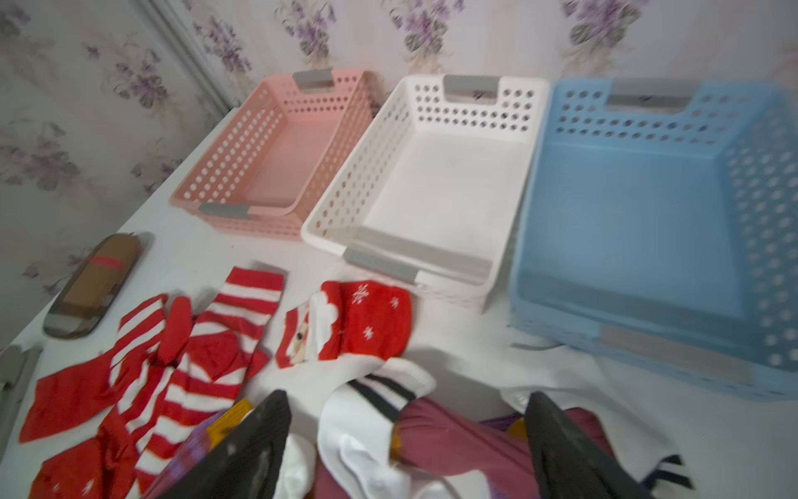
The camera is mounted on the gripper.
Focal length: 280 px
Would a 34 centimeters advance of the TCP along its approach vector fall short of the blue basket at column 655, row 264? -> No.
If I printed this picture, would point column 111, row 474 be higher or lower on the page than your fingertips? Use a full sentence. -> Point column 111, row 474 is lower in the picture.
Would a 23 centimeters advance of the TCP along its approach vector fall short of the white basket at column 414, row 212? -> Yes.
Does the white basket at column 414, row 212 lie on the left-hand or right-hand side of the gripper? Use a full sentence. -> Measured against the claw, the white basket at column 414, row 212 lies right.
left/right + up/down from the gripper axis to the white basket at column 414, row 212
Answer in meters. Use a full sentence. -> To line the gripper up with the white basket at column 414, row 212 in its own frame, it should move 0.015 meters to the right and 0.046 meters down.
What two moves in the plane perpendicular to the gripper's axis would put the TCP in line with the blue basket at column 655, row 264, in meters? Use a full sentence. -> Aligning the claw with the blue basket at column 655, row 264 in the gripper's own frame takes 0.264 meters to the right and 0.057 meters down.
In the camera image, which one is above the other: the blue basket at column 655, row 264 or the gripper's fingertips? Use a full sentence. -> In the camera image, the blue basket at column 655, row 264 is above the gripper's fingertips.
